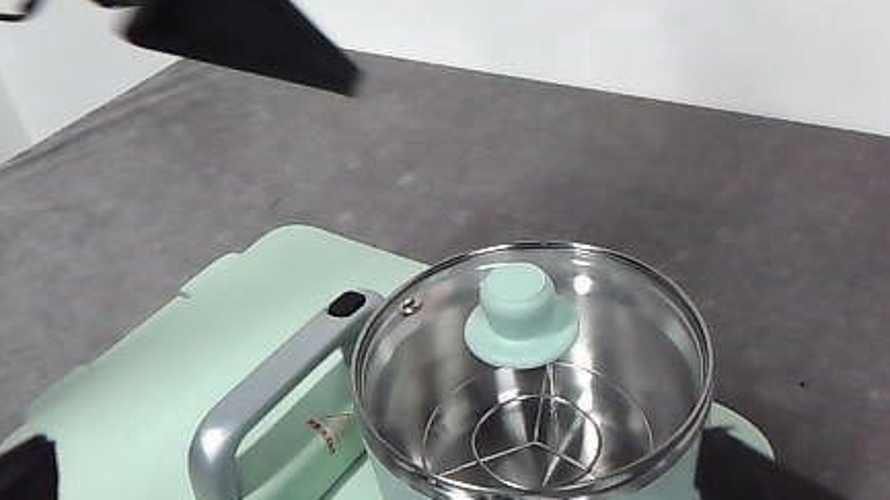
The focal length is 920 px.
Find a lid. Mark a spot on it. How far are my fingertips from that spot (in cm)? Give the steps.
Where the fingertips would meet: at (383, 462), depth ≈ 12.3 cm
Lid: at (568, 336), depth ≈ 39.4 cm
Forward = object depth - fingertip depth = 39.4 - 12.3 = 27.1 cm
Right of the fingertips ≈ 8.1 cm
Down from the fingertips ≈ 1.1 cm
Distance = √(forward² + right² + down²) = √(27.1² + 8.1² + 1.1²) = 28.3 cm
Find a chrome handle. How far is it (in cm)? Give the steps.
Position in the image: (334, 330)
Opposite edges: (193, 495), (349, 291)
Size in pixels = √((349 - 193)² + (495 - 291)²) = 257 px
Real size ≈ 13.2 cm
Depth = focal length · real size / size in pixels = 920 · 13.2 / 257 = 47.3 cm
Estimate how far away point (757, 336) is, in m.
0.596
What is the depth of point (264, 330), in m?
0.545
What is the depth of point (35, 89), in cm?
158.9
